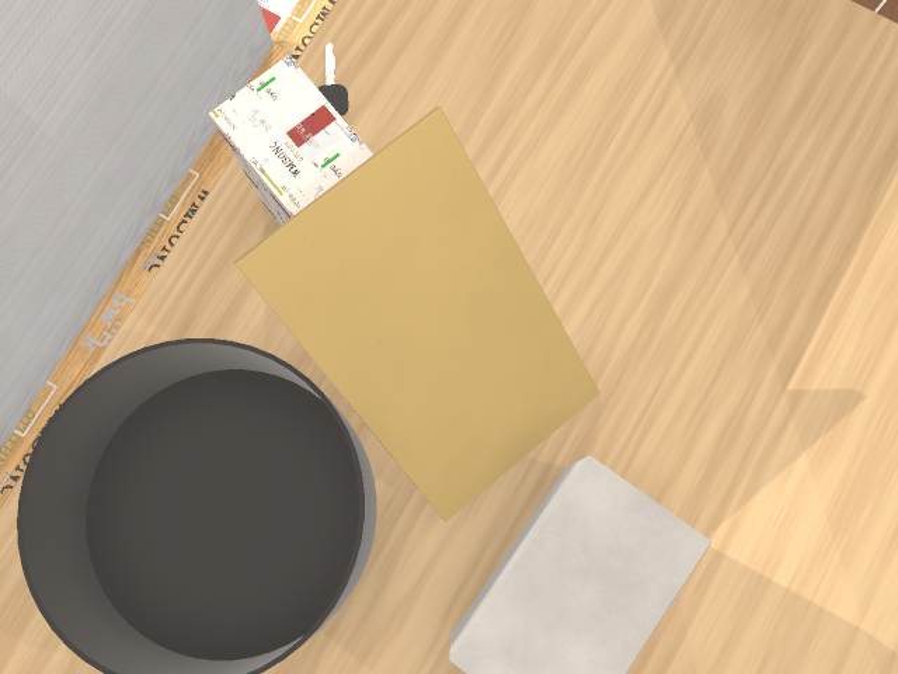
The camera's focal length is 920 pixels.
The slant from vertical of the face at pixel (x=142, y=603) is 90 deg.
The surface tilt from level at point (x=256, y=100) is 0 deg.
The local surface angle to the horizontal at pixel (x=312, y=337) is 45 deg.
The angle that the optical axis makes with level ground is 79 deg.
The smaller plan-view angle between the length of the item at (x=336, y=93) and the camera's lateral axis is 87 deg.
